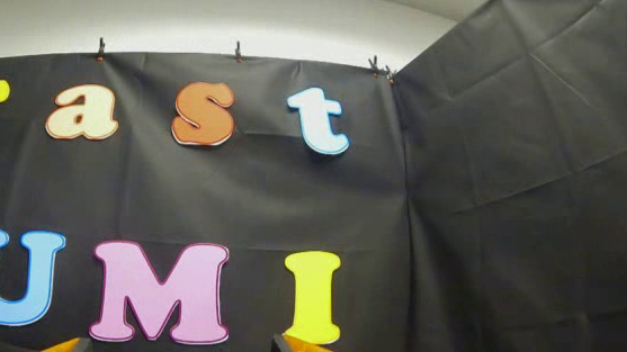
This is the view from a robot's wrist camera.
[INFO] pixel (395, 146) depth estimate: 129.7cm.
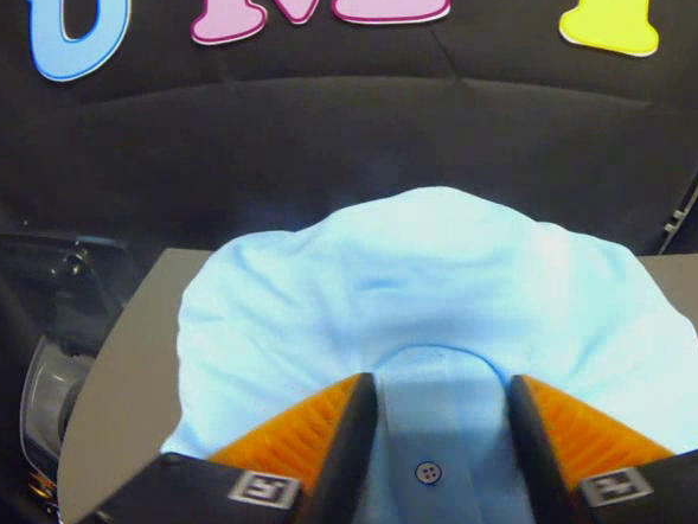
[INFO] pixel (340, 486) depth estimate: 8.8cm.
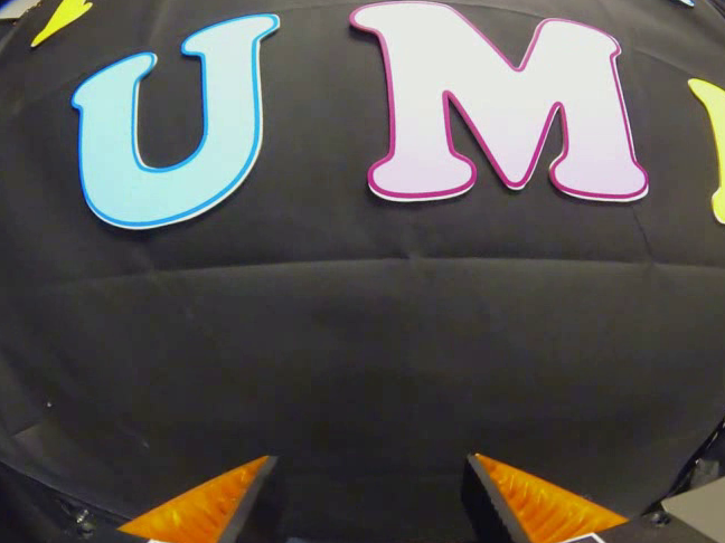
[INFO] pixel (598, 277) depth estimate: 41.7cm.
